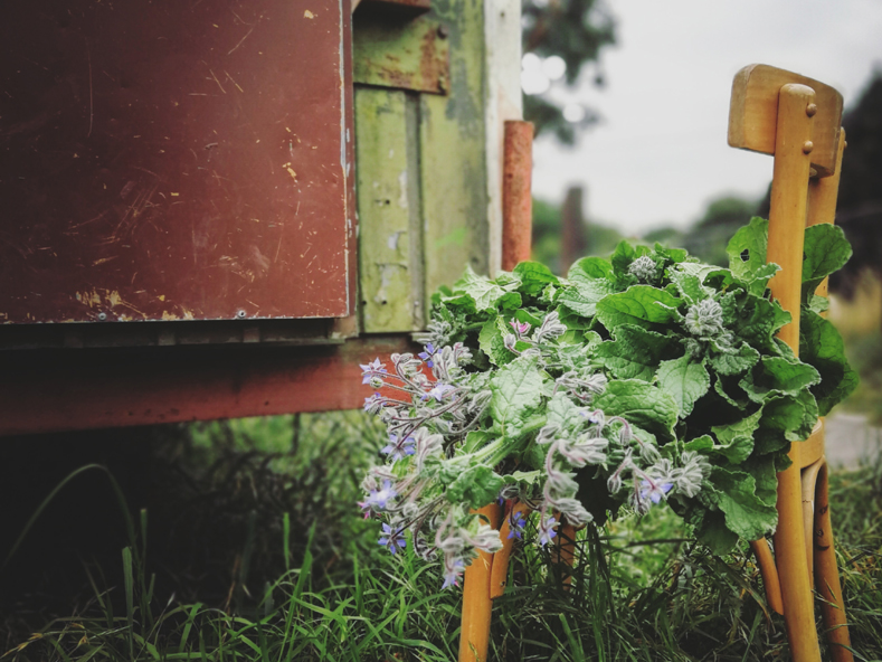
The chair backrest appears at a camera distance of 878 mm.
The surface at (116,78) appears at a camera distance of 1048 mm.
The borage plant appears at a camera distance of 794 mm.
